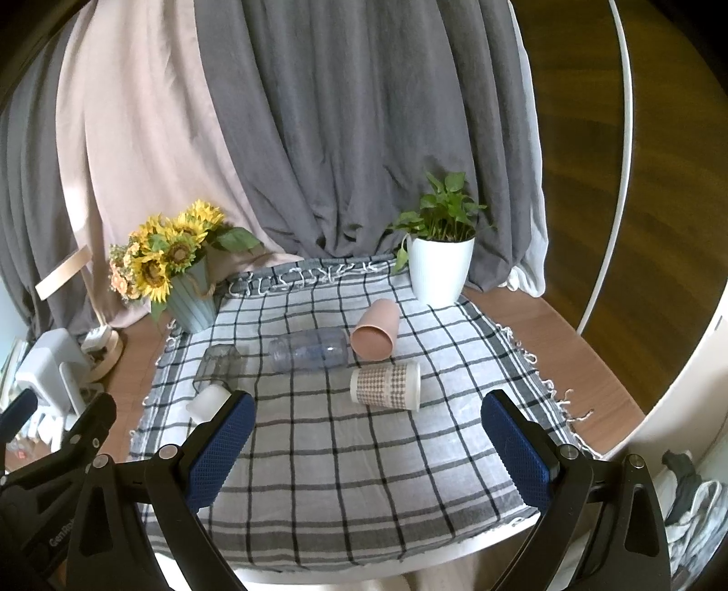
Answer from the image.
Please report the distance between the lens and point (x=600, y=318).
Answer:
41.6 cm
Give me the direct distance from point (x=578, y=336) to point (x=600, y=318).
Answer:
7.3 cm
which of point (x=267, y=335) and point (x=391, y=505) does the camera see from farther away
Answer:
point (x=267, y=335)
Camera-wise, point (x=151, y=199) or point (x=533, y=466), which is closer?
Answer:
point (x=533, y=466)
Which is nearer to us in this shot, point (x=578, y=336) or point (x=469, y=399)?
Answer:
point (x=469, y=399)
